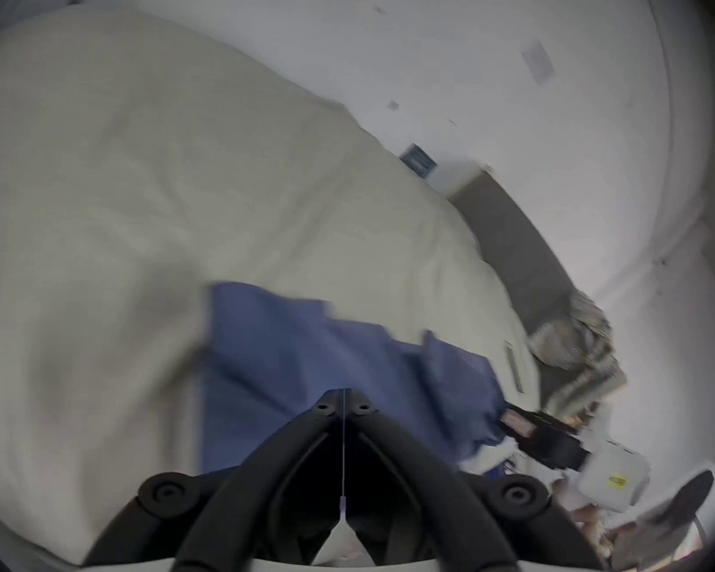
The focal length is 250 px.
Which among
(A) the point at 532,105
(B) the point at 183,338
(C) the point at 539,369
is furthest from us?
(A) the point at 532,105

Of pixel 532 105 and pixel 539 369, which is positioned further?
pixel 532 105

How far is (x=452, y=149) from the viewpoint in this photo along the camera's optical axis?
3.675 ft

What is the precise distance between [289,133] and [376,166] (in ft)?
1.15

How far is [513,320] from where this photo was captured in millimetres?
828

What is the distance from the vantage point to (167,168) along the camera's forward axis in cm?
17.5

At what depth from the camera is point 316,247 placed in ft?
0.93

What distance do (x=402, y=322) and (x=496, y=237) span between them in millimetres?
907

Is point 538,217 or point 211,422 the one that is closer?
point 211,422

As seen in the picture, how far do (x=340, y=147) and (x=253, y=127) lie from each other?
0.882 feet

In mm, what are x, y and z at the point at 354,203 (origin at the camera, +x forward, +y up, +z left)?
(422, 145, 4)

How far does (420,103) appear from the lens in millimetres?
911

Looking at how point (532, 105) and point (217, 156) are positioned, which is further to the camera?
point (532, 105)

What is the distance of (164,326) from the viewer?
0.13 meters

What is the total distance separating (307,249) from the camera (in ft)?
0.89

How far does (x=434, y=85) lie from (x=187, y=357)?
125.3cm

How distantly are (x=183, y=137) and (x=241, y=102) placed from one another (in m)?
0.20

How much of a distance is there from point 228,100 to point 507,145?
4.601ft

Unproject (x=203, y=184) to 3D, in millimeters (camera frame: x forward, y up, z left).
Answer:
(202, 100, 150)

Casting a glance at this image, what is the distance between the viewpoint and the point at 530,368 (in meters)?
0.71

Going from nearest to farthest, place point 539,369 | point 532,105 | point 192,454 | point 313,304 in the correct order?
point 192,454
point 313,304
point 539,369
point 532,105

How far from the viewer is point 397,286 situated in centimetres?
38.3

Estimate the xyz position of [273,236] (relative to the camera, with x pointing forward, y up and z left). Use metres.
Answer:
(0.240, 0.051, 0.085)
